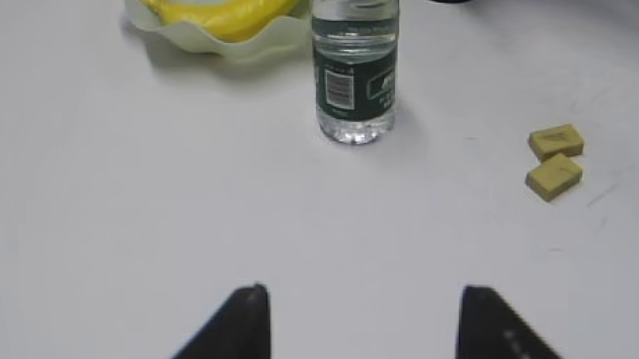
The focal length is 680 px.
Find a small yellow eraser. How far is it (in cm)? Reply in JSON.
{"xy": [557, 173], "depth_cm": 45.7}
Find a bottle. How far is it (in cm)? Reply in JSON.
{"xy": [354, 11], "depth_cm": 41.6}
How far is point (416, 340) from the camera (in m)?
0.39
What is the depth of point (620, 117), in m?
0.51
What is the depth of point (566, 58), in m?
0.56
